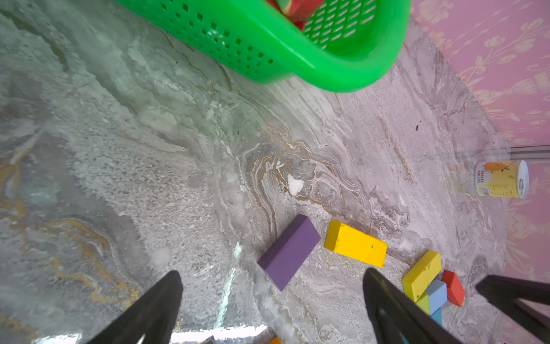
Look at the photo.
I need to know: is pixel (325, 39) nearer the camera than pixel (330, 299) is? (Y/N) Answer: Y
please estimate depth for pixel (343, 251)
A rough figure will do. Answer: 207 millimetres
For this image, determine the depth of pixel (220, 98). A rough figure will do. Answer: 162 millimetres
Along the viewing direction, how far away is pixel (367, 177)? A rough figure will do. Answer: 252 millimetres
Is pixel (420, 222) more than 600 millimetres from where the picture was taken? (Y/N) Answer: N
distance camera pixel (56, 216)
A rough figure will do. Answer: 113 millimetres
